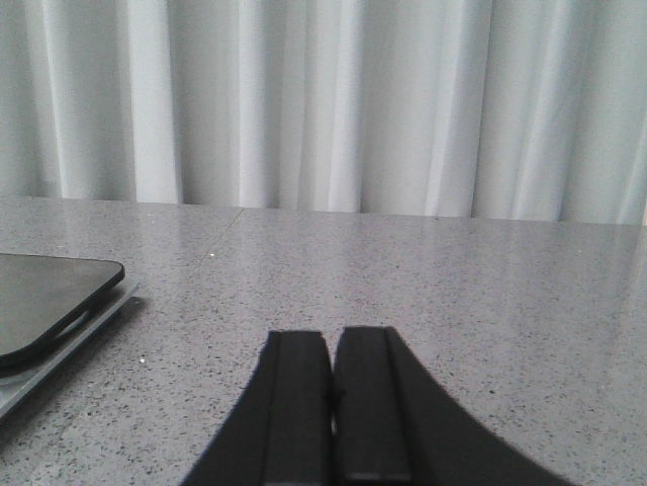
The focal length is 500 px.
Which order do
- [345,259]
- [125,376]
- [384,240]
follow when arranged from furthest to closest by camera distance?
[384,240], [345,259], [125,376]

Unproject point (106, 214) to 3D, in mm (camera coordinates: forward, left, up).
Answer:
(655, 280, 22)

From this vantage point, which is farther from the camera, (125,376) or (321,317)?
(321,317)

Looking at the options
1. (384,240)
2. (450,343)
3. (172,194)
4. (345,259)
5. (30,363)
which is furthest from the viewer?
(172,194)

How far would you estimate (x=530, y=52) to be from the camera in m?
0.651

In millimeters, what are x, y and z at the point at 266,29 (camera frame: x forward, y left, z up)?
(652, 71, 262)

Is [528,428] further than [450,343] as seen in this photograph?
No

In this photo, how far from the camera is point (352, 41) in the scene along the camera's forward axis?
646 millimetres

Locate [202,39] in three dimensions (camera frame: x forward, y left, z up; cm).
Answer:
(67.4, 15.9, 25.7)

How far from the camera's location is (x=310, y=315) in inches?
15.89

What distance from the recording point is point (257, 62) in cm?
66.0

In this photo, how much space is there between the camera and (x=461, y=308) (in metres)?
0.427

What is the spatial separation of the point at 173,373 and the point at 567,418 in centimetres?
24.0

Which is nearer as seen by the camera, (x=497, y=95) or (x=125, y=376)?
(x=125, y=376)

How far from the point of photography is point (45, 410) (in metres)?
0.278

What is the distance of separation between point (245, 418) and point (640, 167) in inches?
29.84

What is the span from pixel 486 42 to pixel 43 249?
1.904 feet

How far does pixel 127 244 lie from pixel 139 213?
13.0 centimetres

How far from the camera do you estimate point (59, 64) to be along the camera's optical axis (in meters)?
0.669

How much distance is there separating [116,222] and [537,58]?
57.4 centimetres

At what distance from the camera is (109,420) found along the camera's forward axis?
0.896 ft

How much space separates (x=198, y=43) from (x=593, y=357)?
59.0 centimetres

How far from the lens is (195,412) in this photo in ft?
0.932
